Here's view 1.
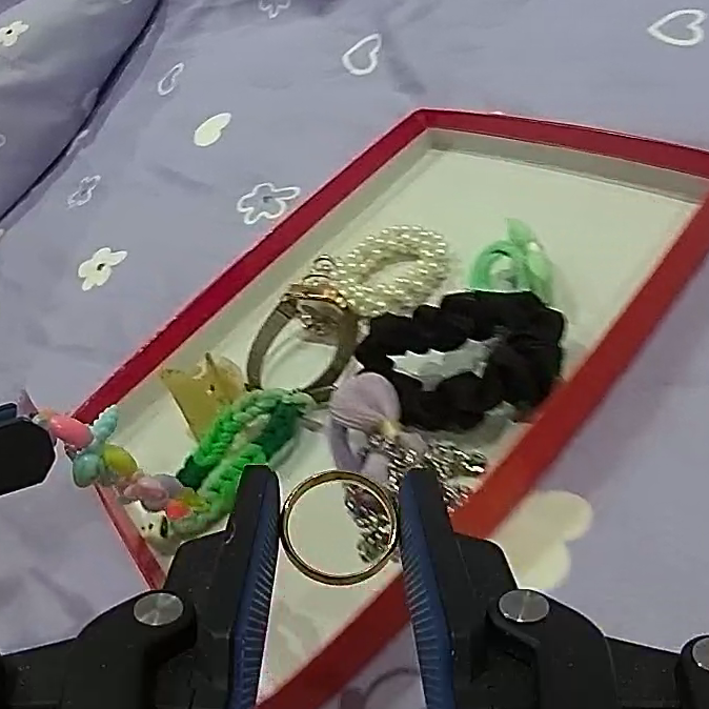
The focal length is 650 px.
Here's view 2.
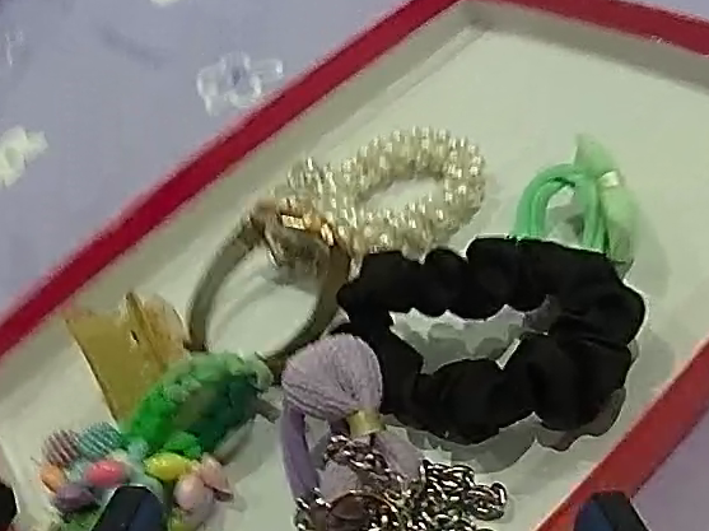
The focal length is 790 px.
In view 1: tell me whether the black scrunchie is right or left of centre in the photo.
right
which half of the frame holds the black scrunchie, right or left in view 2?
right
